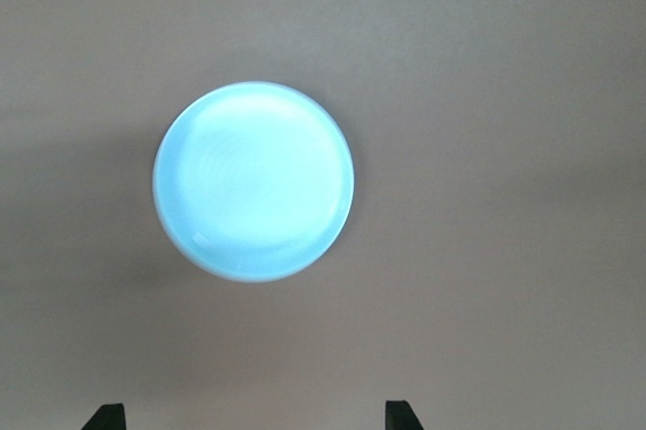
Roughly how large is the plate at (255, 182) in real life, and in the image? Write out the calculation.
True size ≈ 18.9 cm
Edge pixels: (152, 182), (354, 182)
Size in the image = 354 − 152 = 202 px
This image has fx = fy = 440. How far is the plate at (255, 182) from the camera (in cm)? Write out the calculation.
Depth = focal length × true size / size in the image = 440 × 18.9 / 202 = 41.2 cm
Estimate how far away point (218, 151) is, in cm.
41.3
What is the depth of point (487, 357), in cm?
50.5
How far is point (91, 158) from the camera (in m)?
0.414
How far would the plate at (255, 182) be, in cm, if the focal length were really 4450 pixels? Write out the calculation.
Depth = focal length × true size / size in the image = 4450 × 18.9 / 202 = 416.4 cm
